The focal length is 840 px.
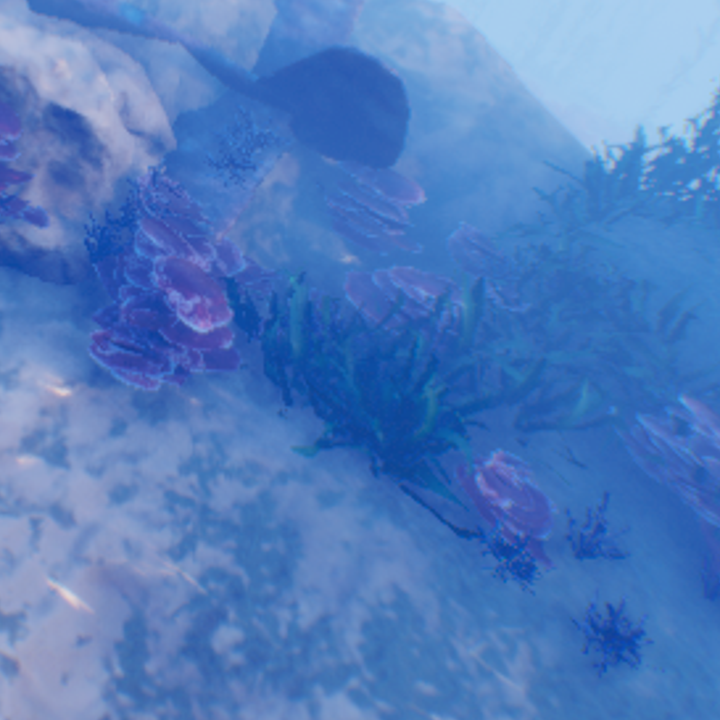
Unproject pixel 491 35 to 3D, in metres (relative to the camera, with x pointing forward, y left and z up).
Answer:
(67.10, -10.03, 25.81)

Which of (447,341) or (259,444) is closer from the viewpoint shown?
(259,444)

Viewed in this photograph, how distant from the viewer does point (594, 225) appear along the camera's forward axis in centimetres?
1183

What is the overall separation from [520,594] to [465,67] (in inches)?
347

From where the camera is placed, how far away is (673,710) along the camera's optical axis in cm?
757

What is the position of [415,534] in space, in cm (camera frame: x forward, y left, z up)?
(803, -39, -146)

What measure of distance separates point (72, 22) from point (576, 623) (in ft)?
28.4

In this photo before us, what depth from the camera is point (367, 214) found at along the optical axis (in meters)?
11.0

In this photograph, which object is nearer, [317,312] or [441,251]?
[317,312]

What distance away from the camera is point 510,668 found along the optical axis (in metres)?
7.30

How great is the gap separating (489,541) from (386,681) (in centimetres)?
182

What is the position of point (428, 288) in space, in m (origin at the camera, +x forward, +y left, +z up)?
(9.88, -0.69, 0.86)

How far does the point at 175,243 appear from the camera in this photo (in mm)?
8324

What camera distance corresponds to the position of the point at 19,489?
6.88 m

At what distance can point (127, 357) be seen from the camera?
25.3 ft

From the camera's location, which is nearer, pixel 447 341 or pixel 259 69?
pixel 447 341

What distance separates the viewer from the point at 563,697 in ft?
23.9

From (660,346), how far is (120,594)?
6.53 m

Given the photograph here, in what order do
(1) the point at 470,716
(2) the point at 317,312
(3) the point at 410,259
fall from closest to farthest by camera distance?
1. (1) the point at 470,716
2. (2) the point at 317,312
3. (3) the point at 410,259

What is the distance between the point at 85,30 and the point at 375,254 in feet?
15.7

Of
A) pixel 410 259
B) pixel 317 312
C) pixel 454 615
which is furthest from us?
pixel 410 259

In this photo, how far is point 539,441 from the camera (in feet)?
31.8

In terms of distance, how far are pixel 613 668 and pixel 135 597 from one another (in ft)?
12.5
